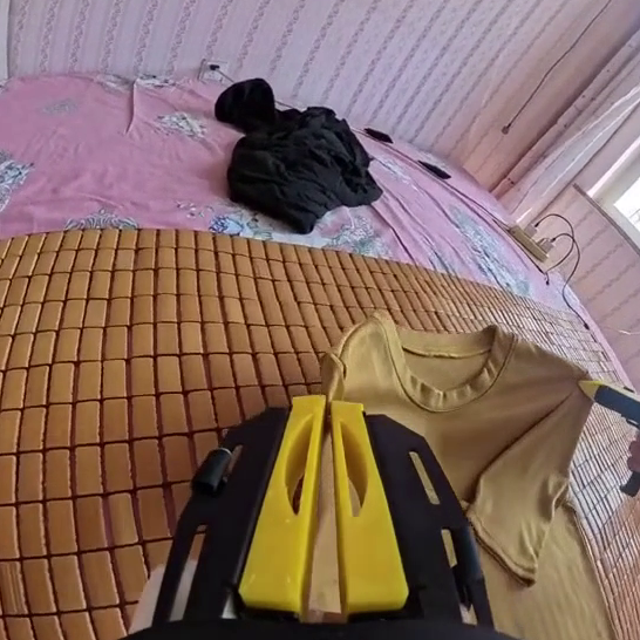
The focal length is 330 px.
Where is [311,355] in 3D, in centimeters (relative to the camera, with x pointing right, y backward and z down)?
(-0.9, -32.5, 3.5)

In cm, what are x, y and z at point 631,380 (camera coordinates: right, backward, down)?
(142.8, -109.2, 18.4)

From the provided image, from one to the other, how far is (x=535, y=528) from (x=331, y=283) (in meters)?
0.379

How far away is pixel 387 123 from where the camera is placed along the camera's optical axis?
4.322 ft

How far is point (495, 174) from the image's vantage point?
63.59 inches

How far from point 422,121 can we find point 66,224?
1.469 meters

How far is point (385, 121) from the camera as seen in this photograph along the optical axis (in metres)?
1.307

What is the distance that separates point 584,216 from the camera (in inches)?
53.35

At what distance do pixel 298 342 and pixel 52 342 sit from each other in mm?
227

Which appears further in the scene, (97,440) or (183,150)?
(183,150)

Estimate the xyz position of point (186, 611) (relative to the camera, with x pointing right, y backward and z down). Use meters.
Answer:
(-0.028, -0.045, 0.055)

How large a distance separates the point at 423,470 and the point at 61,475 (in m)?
0.227

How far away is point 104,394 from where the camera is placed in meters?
0.216

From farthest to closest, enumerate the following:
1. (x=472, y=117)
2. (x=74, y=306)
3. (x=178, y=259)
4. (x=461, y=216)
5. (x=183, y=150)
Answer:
1. (x=472, y=117)
2. (x=461, y=216)
3. (x=183, y=150)
4. (x=178, y=259)
5. (x=74, y=306)

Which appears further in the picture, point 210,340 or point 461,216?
point 461,216

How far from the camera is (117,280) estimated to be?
0.295 metres

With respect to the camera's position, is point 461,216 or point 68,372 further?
point 461,216

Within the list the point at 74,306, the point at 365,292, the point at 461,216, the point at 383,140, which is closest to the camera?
the point at 74,306

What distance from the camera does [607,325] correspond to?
48.29 inches

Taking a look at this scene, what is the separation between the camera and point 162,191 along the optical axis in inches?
16.75

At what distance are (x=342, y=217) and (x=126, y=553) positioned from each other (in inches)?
21.33

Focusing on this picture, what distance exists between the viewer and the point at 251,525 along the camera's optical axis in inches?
2.57

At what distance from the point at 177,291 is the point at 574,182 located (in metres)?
1.956
